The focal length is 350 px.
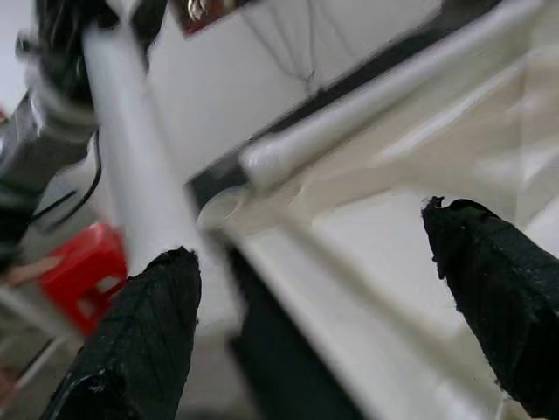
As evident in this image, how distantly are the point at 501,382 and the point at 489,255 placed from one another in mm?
27

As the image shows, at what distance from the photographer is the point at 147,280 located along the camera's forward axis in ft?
0.27

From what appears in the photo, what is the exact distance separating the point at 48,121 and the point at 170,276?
24.6cm

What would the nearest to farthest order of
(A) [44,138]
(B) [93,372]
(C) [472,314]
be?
(B) [93,372] < (C) [472,314] < (A) [44,138]

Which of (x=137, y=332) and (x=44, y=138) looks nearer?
(x=137, y=332)

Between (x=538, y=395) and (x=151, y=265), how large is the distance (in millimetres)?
88

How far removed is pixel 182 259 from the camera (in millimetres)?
96

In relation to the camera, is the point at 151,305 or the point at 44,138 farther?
the point at 44,138

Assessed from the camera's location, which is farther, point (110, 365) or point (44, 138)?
point (44, 138)

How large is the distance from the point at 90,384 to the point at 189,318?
34 millimetres

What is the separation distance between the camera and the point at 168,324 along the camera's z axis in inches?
3.08

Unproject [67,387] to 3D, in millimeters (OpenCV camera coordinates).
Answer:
(-36, 31, 60)

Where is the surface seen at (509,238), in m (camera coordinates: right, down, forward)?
(0.049, 0.007, 0.074)

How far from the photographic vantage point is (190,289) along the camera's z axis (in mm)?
96

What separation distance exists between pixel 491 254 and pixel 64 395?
0.280 feet

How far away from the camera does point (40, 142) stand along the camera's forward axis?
28.2cm

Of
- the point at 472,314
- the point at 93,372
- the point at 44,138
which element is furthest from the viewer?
the point at 44,138

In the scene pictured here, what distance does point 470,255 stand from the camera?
0.08 meters

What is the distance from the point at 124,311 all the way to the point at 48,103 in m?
0.25

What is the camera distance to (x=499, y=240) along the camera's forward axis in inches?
2.93

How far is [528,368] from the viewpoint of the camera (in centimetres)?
6.6

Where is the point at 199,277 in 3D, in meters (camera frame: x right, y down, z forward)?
(-0.024, 0.022, 0.107)

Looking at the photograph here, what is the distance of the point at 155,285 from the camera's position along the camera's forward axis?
8.0 cm
